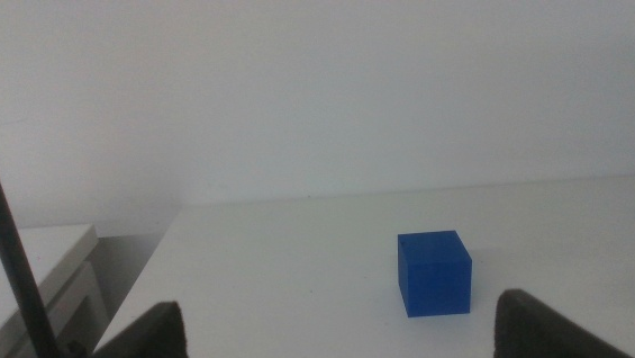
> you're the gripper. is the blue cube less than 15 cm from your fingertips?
No.
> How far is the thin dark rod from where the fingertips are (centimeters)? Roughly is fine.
41
